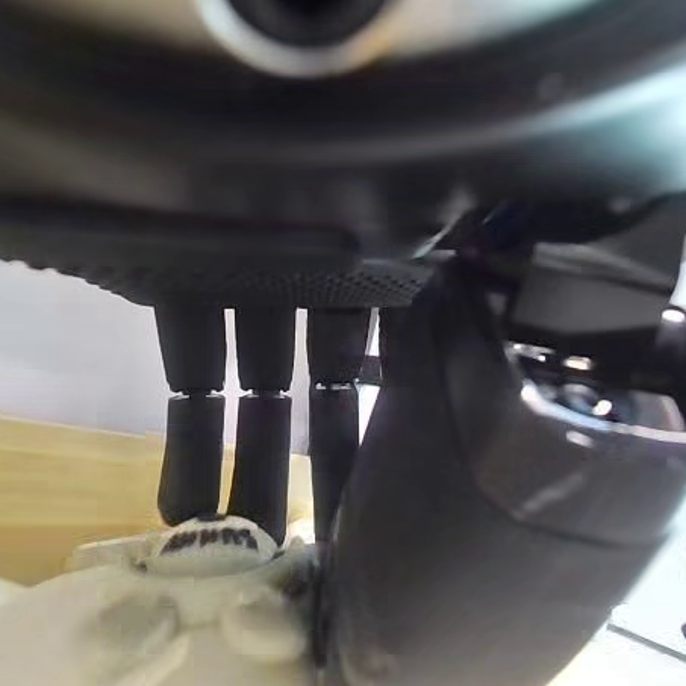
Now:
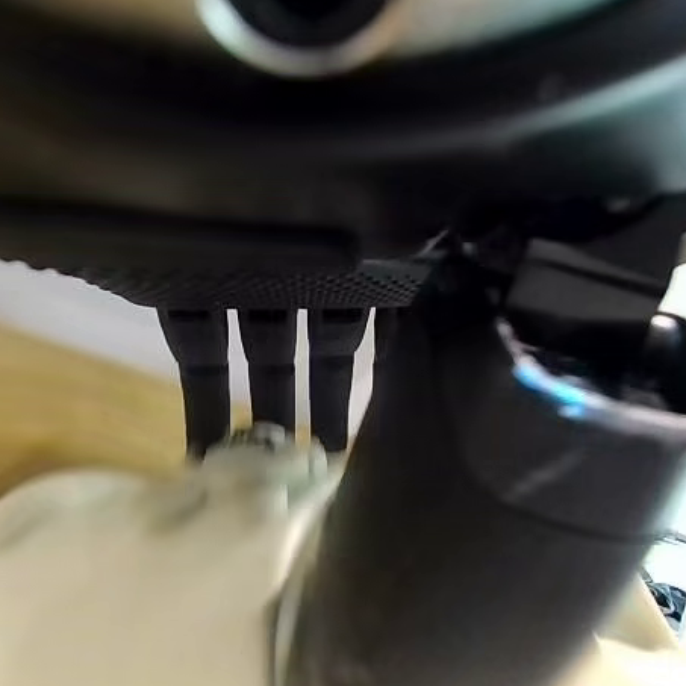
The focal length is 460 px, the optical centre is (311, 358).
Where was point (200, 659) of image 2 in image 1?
out of view
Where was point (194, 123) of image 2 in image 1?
on the gripper
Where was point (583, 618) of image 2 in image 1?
on the gripper
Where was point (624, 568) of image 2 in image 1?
on the gripper
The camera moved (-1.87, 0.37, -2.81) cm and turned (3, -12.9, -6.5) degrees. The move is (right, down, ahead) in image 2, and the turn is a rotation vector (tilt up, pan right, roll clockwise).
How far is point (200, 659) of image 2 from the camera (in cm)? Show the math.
In image 1: out of view, so can't triangulate
Depth ≈ 10.9 cm
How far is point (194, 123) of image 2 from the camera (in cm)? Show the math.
In image 1: it moves with the camera, so can't triangulate
Depth ≈ 4.6 cm
